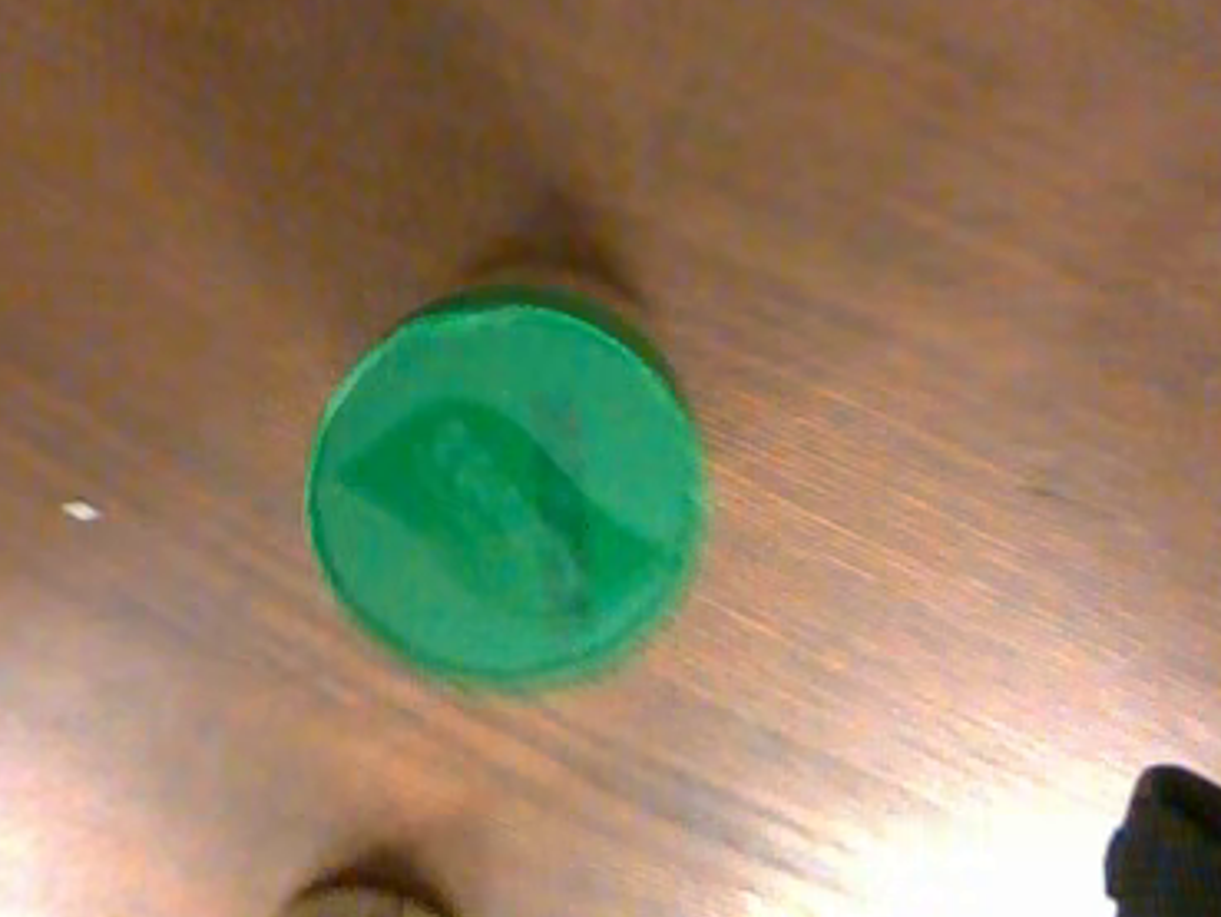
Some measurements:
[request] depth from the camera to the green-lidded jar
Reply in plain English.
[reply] The camera is 17.9cm from the green-lidded jar.
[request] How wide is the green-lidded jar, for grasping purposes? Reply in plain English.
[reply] roughly 6.6cm
